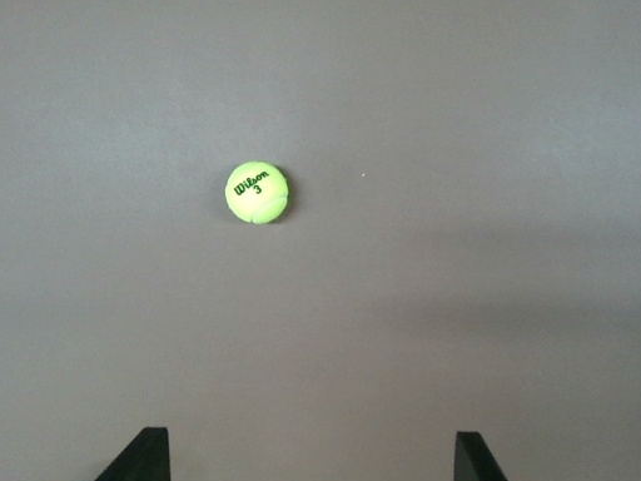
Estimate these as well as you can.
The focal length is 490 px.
Prompt: How far are the gripper fingertips from the tennis ball near [257, 191]?
Response: The distance from the fingertips to the tennis ball near [257, 191] is 395 millimeters.

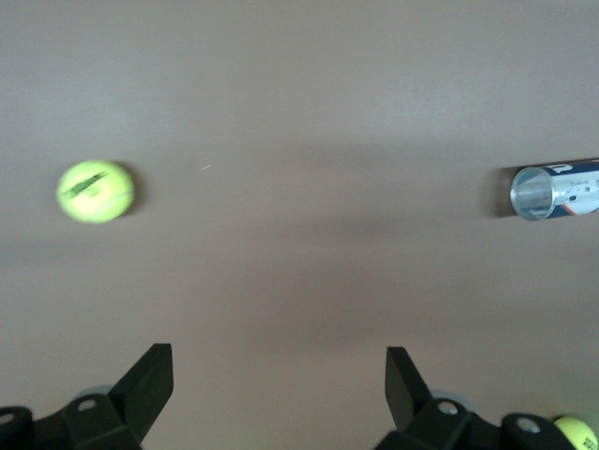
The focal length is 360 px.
Prompt: How far are the gripper fingertips from the tennis ball near [94, 192]?
Response: The distance from the fingertips to the tennis ball near [94, 192] is 322 millimeters.

